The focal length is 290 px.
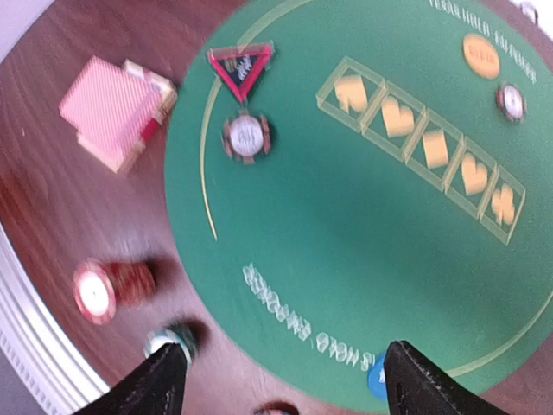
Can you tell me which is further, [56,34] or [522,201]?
[56,34]

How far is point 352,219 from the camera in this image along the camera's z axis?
9.11 inches

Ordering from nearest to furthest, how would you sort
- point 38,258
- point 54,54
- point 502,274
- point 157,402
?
point 157,402 < point 502,274 < point 38,258 < point 54,54

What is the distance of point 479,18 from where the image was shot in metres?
0.253

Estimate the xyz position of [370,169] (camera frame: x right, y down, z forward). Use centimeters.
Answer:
(7.5, -3.0, 23.6)

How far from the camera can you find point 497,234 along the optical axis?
0.223 meters

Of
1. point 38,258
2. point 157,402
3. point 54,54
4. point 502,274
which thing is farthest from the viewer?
point 54,54

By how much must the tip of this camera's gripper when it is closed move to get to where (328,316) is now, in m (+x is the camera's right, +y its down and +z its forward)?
(0.037, 0.035, 0.130)

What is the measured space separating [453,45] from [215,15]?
0.859 feet

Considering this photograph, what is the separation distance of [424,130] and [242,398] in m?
0.288

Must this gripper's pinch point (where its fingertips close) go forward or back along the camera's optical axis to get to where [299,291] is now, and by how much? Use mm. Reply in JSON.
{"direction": "forward", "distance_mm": 134}

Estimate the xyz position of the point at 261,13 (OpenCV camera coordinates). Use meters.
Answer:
(-0.020, -0.201, 0.262)

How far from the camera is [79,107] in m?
0.224

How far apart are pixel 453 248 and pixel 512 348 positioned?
13.7cm

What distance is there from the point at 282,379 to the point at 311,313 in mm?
64

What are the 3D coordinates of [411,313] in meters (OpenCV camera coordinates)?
(0.110, 0.091, 0.219)

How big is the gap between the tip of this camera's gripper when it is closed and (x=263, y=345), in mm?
144

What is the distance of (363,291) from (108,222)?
236mm

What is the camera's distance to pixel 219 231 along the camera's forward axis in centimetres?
23.5

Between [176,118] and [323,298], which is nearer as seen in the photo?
[323,298]

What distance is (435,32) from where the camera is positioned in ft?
0.825

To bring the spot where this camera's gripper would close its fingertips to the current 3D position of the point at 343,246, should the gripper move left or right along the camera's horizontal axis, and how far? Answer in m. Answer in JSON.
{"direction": "right", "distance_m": 0.048}

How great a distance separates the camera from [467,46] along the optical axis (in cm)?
24.6

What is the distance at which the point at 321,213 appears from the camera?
0.765 feet

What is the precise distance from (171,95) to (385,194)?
0.682ft

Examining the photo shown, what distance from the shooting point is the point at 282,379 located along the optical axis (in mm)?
217
